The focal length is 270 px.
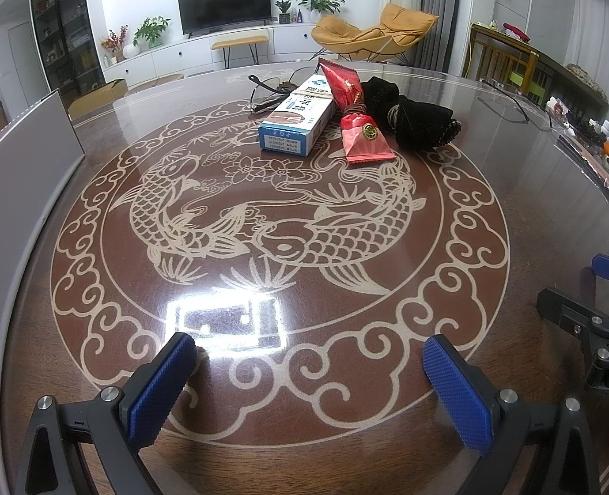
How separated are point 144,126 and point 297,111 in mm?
203

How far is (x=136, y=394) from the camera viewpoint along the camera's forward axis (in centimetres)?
6.3

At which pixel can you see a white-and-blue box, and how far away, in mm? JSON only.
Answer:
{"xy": [296, 118], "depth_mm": 196}

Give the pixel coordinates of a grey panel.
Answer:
(18,160)

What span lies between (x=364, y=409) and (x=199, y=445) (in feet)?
0.231

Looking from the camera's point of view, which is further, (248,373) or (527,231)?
(527,231)

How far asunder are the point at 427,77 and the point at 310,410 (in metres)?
0.524

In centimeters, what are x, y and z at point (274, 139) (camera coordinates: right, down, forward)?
(-2.3, -8.2, 19.5)

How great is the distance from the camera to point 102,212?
0.172 m

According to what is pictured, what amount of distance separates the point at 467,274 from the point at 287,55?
9.012 feet

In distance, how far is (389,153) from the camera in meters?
0.199

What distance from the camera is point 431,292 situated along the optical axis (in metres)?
0.128

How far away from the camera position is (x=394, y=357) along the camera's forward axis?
0.108 metres

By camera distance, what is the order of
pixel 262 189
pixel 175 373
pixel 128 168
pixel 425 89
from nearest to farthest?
pixel 175 373, pixel 262 189, pixel 128 168, pixel 425 89

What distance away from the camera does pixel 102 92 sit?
172.7cm

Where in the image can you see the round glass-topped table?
(93, 288)

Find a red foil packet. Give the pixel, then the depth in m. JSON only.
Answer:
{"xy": [361, 127], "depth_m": 0.188}

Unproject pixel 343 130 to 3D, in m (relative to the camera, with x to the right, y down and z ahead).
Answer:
(0.030, -0.092, 0.198)

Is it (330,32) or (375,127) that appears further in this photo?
(330,32)

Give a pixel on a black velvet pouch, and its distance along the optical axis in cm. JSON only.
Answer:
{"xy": [416, 118], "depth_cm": 18.5}

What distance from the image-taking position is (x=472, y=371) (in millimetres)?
74

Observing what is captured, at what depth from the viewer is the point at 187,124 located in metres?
0.254
